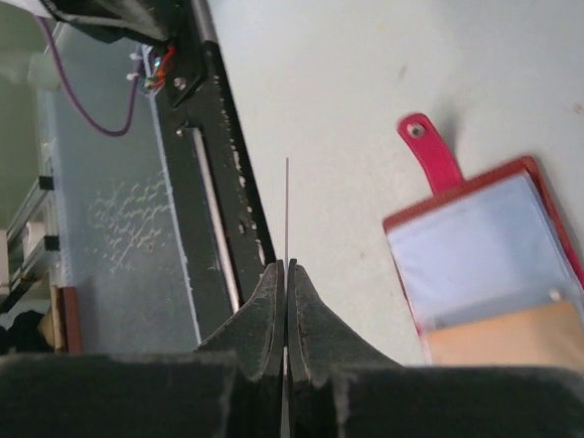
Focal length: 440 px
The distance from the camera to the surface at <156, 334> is 0.520 m.
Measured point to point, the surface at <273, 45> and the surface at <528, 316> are 0.312 m apart.
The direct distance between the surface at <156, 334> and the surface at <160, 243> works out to 0.110 m.
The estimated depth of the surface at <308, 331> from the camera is 0.087 m.
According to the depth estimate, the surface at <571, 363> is 0.214 m from the camera.
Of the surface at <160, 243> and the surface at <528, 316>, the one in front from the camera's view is the surface at <528, 316>.
